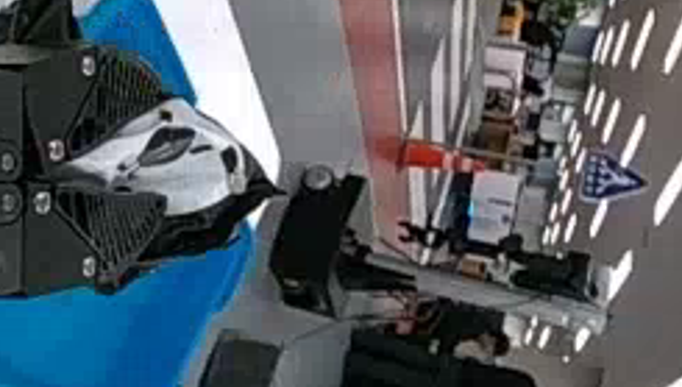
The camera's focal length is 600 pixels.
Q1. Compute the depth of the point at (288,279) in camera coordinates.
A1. 277.2 cm

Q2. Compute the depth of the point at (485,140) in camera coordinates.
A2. 1011.5 cm

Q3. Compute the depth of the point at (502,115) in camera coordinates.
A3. 1003.2 cm

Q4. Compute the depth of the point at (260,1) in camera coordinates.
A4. 231.8 cm

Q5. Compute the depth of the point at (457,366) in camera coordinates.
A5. 425.5 cm

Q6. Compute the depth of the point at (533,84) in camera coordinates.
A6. 1050.3 cm

